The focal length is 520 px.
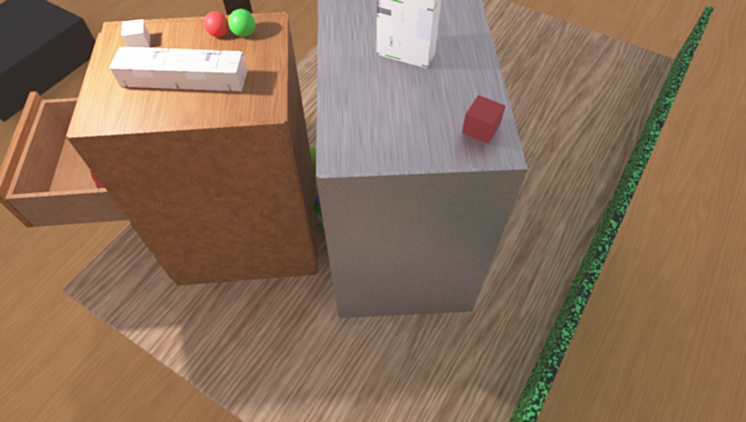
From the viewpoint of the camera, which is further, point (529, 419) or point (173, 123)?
point (529, 419)

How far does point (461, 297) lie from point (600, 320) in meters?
1.284

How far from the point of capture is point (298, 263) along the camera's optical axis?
113.3 cm

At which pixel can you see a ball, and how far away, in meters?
[216, 24], 0.850 meters

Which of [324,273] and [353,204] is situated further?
[324,273]

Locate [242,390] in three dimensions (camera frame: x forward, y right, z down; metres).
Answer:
(1.045, -0.260, 0.359)

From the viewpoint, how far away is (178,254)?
3.475ft

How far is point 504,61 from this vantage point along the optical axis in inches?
61.95

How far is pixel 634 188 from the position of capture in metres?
1.096

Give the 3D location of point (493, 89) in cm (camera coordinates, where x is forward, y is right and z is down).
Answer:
(80.4, 18.6, -18.7)

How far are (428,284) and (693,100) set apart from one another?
2472 mm

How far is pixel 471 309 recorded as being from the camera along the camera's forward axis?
1.126 meters

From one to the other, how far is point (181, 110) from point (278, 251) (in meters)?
0.387

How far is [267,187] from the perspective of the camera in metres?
0.899

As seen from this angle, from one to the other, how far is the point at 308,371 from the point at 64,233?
1.788 m

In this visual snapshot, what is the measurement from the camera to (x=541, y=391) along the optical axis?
2.850 feet

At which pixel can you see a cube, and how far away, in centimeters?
(483, 119), 71.3 centimeters

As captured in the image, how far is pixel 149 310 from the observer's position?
1140 mm

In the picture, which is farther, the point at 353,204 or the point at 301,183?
the point at 301,183
